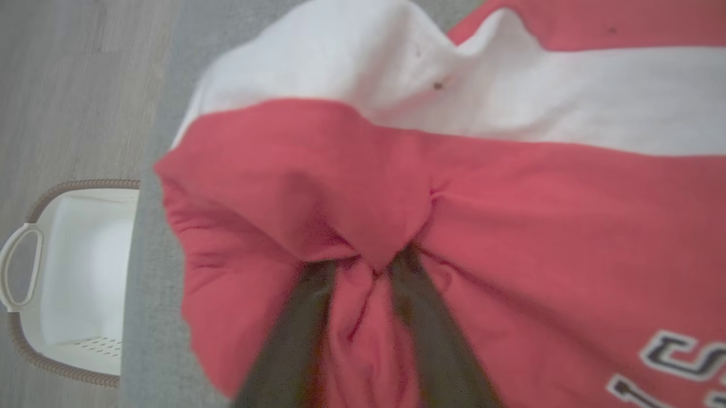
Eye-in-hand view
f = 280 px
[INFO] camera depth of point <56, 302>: 36.7 centimetres
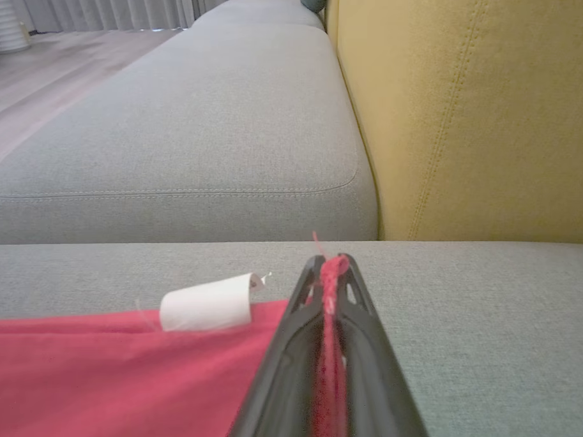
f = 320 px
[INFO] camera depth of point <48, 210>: 42.3 centimetres
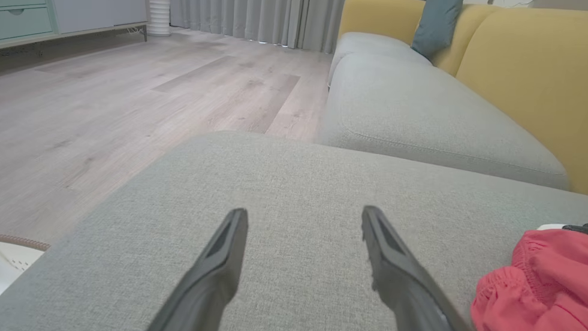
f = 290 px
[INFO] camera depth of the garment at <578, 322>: 14.8 centimetres
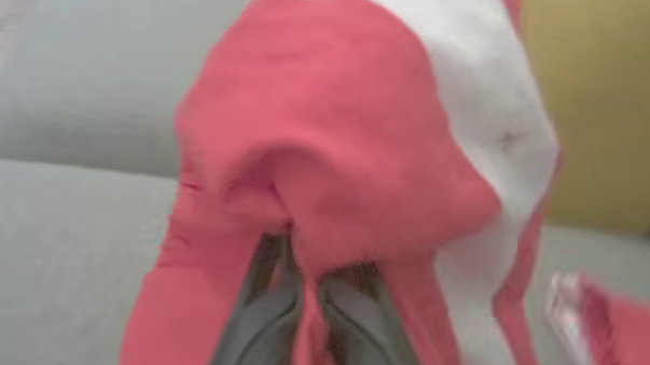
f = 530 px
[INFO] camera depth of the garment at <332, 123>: 8.2 centimetres
